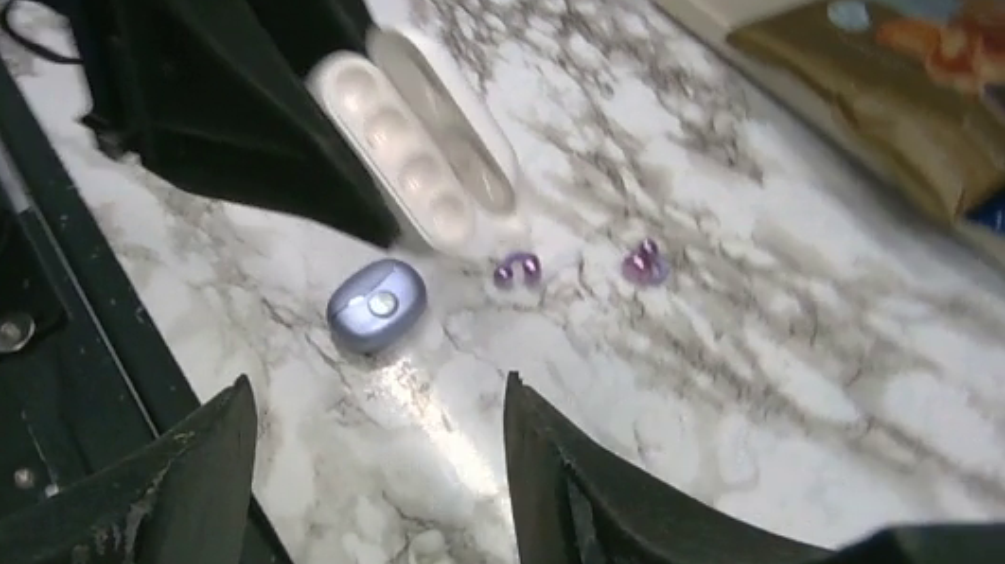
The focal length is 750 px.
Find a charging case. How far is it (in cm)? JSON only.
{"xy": [438, 158], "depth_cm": 22.1}
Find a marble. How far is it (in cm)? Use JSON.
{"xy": [812, 371], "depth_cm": 42.3}
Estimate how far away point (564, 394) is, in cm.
43.1
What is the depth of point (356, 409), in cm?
44.0
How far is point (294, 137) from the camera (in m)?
0.205
